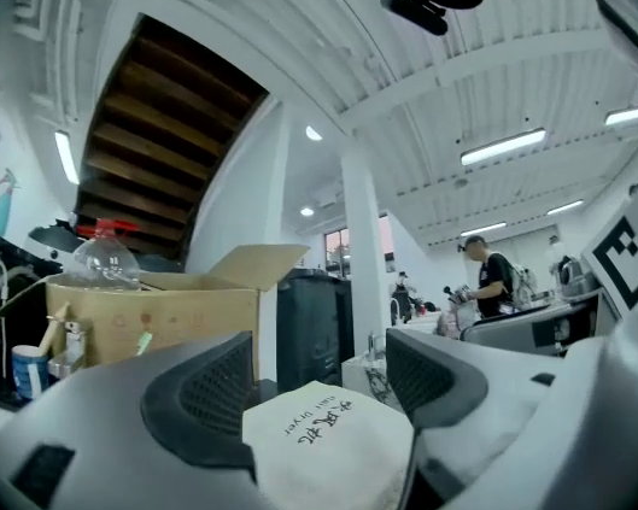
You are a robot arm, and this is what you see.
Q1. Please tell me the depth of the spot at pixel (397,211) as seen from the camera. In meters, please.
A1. 3.333 meters

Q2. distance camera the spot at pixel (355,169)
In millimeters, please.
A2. 1738 millimeters

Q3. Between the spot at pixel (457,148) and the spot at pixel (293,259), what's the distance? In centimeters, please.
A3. 289.4 centimeters

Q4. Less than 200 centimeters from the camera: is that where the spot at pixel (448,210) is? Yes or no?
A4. No

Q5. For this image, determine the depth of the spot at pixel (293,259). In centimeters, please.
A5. 64.2 centimeters

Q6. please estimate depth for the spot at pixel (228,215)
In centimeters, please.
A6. 134.3 centimeters

